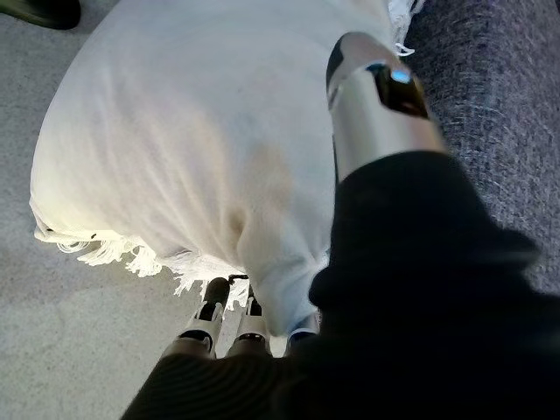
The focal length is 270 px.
The spot at pixel 395,176 or the spot at pixel 290,186, farther from camera?
spot at pixel 290,186
Tell me how far into the scene the spot at pixel 492,101 sits, measured from the camera. Use inches.
9.1
Determine whether the spot at pixel 482,165 is located at a distance greater than 6.5 inches from the camera. (Y/N)
Y
Guess how far the spot at pixel 430,178 is from the lens. Use inches.
2.1
